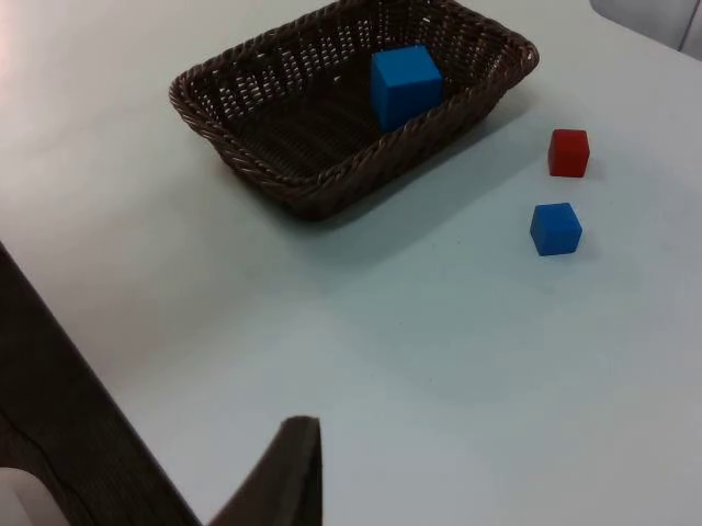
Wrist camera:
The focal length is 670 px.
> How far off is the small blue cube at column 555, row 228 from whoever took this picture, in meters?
Approx. 0.511 meters
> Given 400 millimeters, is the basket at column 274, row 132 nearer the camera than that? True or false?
False
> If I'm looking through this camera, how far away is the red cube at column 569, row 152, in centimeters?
Approx. 57.3 centimeters
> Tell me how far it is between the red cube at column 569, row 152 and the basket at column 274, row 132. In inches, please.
Approx. 10.3 inches
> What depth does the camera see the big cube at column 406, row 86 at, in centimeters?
Approx. 57.1 centimeters
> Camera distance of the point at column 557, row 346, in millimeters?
Approx. 471 millimeters
